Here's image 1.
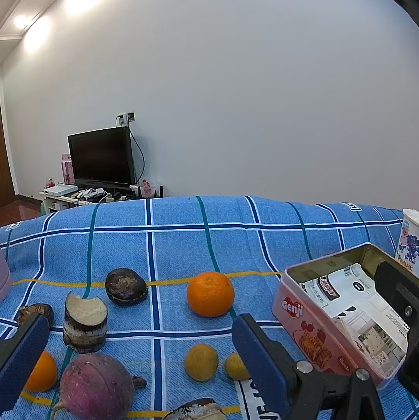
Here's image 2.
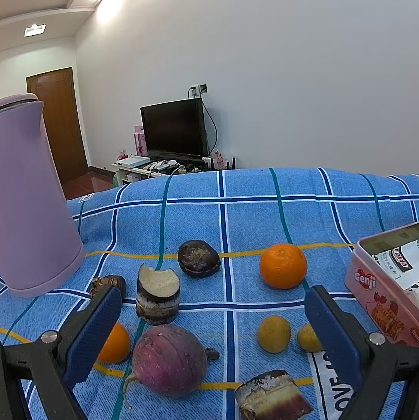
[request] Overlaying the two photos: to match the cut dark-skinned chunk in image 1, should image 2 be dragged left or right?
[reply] left
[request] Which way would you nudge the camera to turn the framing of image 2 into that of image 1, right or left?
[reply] right
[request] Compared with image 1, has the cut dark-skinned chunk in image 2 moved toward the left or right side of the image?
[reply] right
